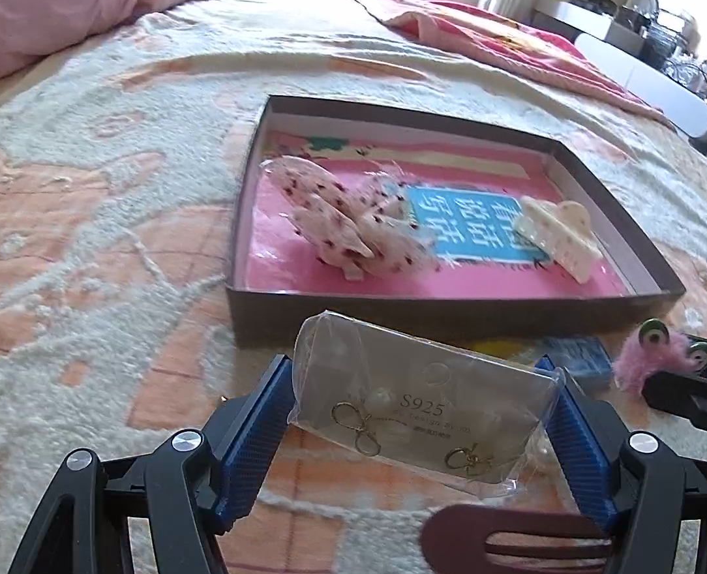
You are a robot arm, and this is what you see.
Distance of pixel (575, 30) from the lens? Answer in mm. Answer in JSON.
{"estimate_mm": 1850}
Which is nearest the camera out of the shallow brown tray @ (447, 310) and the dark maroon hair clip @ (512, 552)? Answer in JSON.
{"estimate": "dark maroon hair clip"}
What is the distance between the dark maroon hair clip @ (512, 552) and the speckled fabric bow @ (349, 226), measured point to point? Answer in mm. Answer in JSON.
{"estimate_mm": 171}
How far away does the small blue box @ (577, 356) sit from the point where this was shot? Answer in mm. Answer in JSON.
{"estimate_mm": 183}
